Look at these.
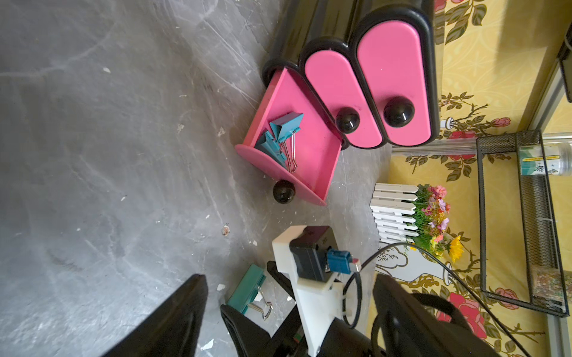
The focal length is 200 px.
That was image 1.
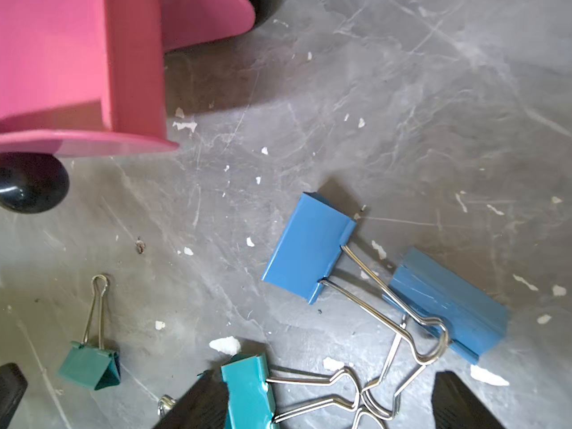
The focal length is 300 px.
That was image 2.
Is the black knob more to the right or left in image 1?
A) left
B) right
B
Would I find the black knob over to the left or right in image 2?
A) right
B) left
B
